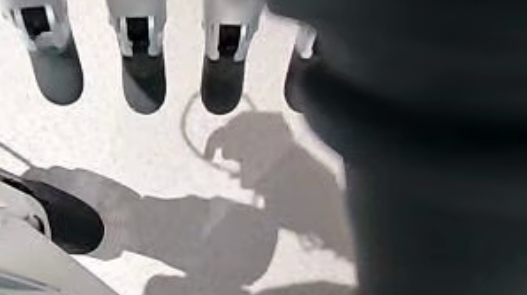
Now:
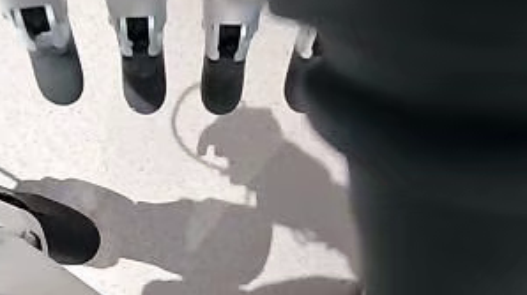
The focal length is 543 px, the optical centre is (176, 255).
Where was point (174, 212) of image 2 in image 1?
[179, 208]
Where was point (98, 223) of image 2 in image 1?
[102, 214]
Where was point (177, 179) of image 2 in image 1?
[184, 176]
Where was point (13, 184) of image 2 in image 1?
[21, 169]
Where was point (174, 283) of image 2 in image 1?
[176, 279]
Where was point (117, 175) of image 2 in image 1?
[124, 168]
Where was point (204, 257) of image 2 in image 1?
[207, 254]
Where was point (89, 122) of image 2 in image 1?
[98, 113]
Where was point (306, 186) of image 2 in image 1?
[315, 192]
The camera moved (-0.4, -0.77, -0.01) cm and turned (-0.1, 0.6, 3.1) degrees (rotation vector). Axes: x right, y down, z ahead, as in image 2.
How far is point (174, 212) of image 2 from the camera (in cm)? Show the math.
Same point in image 1: (179, 208)
Lens distortion: small
With the camera's turn undone = (179, 208) rotated by (0.1, -0.6, -3.1) degrees = (171, 207)
Parallax in y = 207 - 212 = -5 px, too small to triangulate
Depth: about 75.1 cm
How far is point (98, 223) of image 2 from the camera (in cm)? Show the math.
Same point in image 1: (102, 214)
Lens distortion: small
With the camera's turn undone = (102, 214) rotated by (0.1, -0.6, -3.1) degrees = (94, 217)
Parallax in y = 217 - 223 = -6 px, too small to triangulate
Depth: about 72.6 cm
